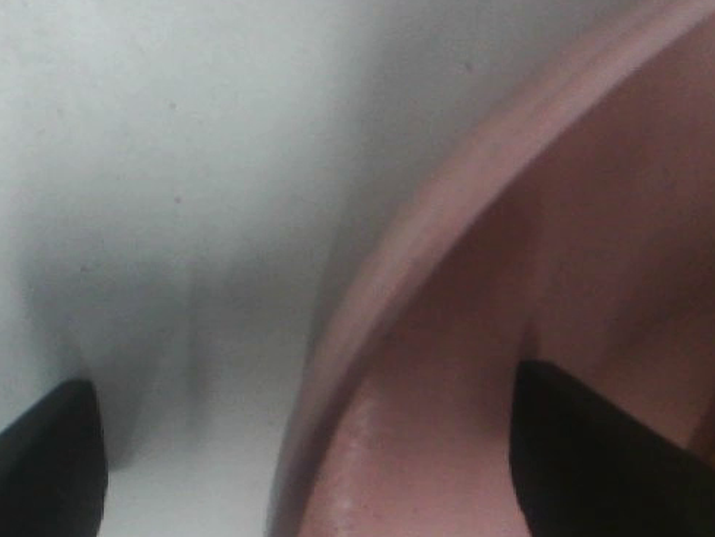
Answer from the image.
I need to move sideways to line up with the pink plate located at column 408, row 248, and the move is 17 mm right.
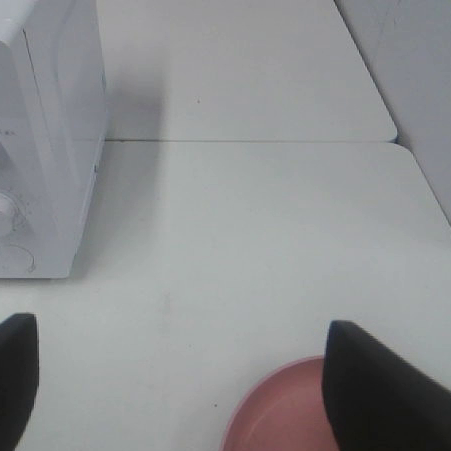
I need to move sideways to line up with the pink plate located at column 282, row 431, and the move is 77 mm right.
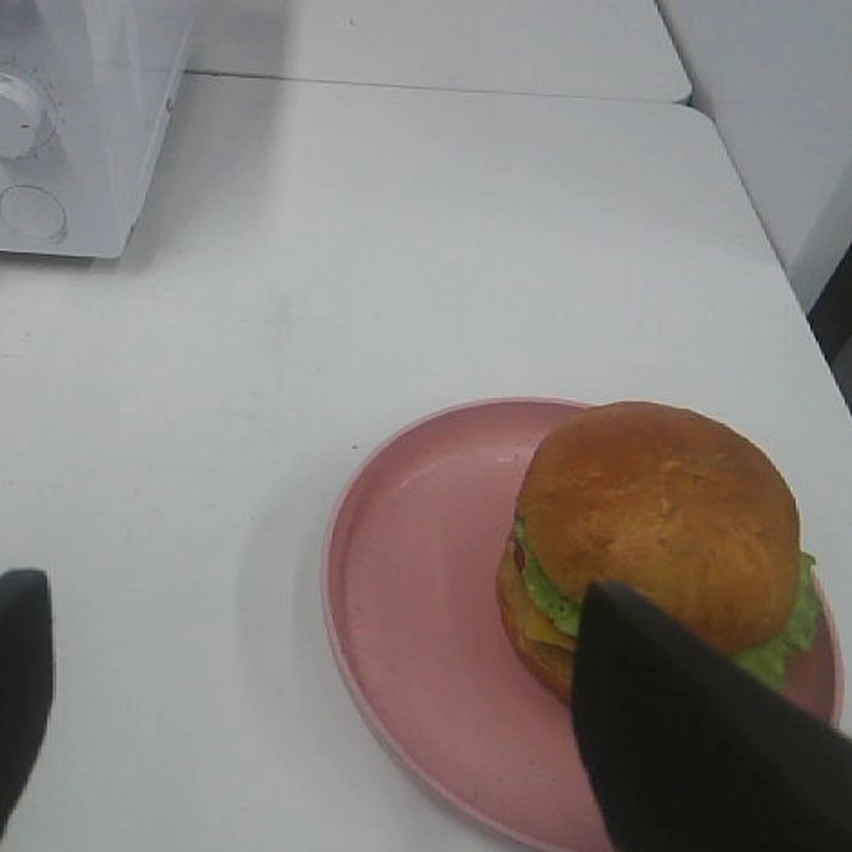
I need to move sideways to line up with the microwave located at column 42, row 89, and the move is 127 mm left.
